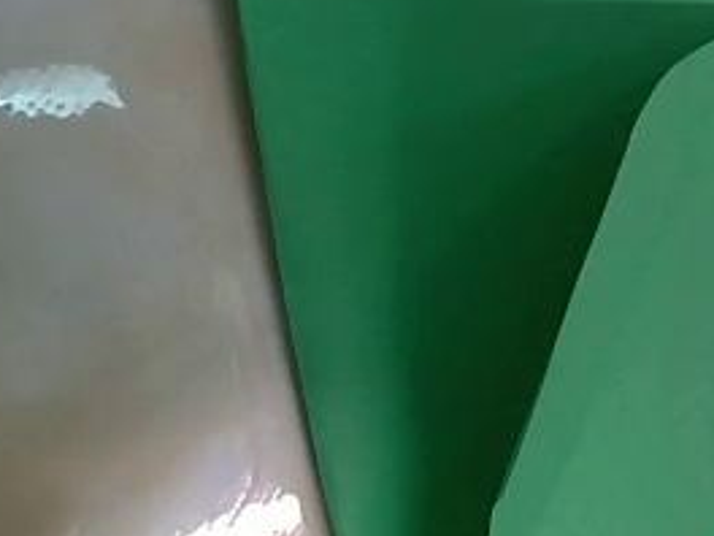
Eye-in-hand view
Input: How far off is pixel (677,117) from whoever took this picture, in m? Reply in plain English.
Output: In camera coordinates, pixel (677,117) has a depth of 0.156 meters.
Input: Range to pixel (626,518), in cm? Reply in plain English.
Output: From where the picture was taken, pixel (626,518) is about 16.3 centimeters away.
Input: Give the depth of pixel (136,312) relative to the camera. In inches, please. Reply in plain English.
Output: The camera sees pixel (136,312) at a depth of 4.3 inches.
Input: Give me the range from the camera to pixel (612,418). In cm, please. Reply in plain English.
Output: From where the picture was taken, pixel (612,418) is about 15.7 centimeters away.
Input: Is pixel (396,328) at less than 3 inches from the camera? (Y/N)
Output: N
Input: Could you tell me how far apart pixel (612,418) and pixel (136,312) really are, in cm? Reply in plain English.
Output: Between pixel (612,418) and pixel (136,312), the distance is 7.9 centimeters.
